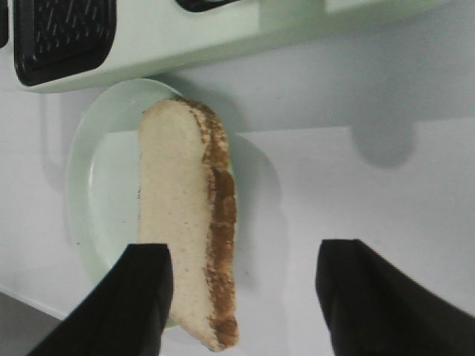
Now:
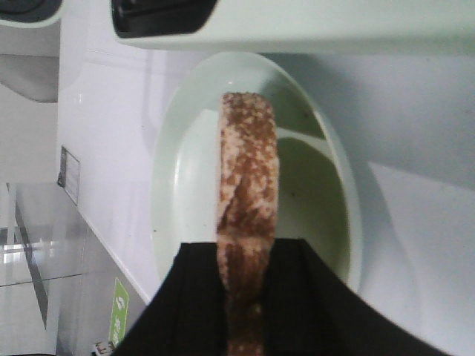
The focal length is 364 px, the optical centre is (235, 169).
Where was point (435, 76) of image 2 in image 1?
[249, 75]
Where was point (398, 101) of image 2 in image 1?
[235, 92]
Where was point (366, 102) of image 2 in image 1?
[218, 98]
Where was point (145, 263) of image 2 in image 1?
[67, 290]
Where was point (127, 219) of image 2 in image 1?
[39, 259]
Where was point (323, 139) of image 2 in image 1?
hidden
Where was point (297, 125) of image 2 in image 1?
hidden
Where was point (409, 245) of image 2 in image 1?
[259, 171]
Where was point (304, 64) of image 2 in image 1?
[177, 84]
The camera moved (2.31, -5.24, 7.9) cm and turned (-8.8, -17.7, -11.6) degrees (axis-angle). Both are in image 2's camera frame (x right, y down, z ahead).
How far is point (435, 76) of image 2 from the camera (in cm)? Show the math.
Match in image 1: (249, 75)
Lens distortion: small
With the camera's turn undone = (249, 75) rotated by (8.8, 17.7, 11.6) degrees = (398, 21)
Disparity in y = 21 − 76 = -55 px
Pixels from centre = 21 − 169 = -148 px
Depth = (focal length × move down − pixels from centre × move ahead) ÷ disparity = (364 × (-5.24) − (-148) × 7.9) ÷ (-55) = (-1907.36 − (-1169.2)) ÷ (-55) = -738.16 ÷ (-55) = 13.4 cm
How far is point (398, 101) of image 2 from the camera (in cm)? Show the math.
Match in image 1: (235, 92)
Lens distortion: small
With the camera's turn undone = (235, 92) rotated by (8.8, 17.7, 11.6) degrees = (377, 39)
Disparity in y = 39 − 101 = -62 px
Pixels from centre = 39 − 169 = -130 px
Depth = (focal length × move down − pixels from centre × move ahead) ÷ disparity = (364 × (-5.24) − (-130) × 7.9) ÷ (-62) = (-1907.36 − (-1027)) ÷ (-62) = -880.36 ÷ (-62) = 14.2 cm
